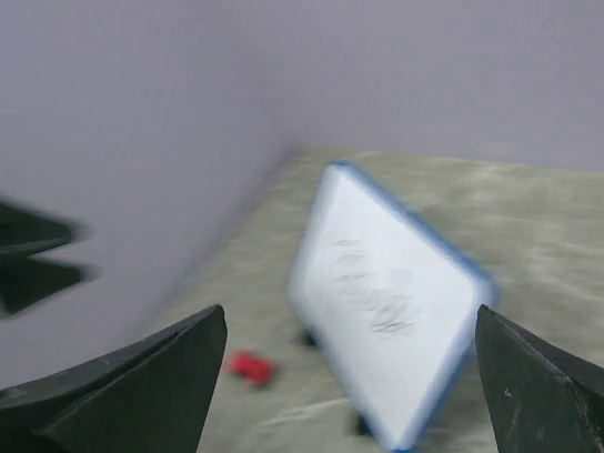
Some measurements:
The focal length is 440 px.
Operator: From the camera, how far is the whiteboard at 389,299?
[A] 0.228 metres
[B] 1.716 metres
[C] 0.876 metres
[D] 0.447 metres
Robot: D
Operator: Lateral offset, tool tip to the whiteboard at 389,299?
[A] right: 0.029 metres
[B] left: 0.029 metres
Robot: A
